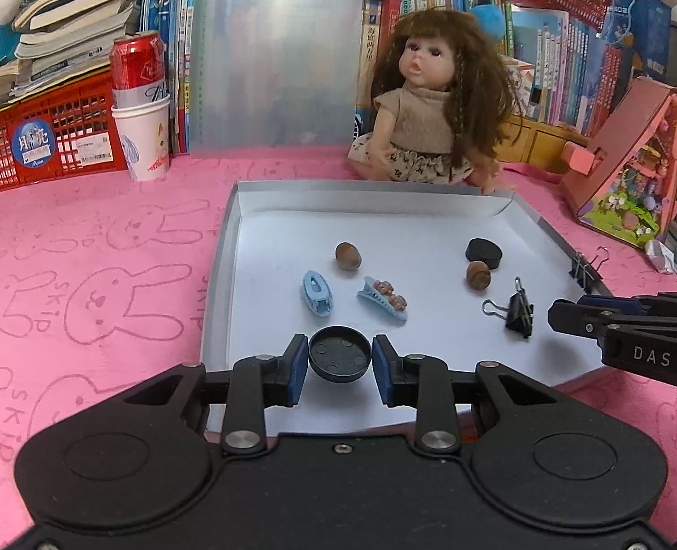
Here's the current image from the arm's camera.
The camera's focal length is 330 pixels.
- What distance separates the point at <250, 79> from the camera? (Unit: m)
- ~0.374 metres.
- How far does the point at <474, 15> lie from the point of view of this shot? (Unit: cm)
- ~26.8 centimetres.
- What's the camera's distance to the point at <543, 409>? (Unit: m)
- ~0.062 metres.
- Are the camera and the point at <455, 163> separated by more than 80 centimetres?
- No.
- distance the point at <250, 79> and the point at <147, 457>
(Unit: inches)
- ~17.4 inches.
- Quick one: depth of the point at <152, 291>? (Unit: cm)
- ~21.8 centimetres.
